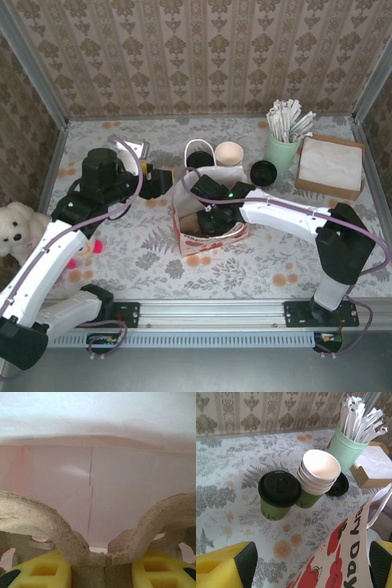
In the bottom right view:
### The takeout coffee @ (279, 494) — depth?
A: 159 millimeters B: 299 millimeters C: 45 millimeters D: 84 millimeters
B: 299 millimeters

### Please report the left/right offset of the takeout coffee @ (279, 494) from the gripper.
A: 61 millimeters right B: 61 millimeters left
B: 61 millimeters left

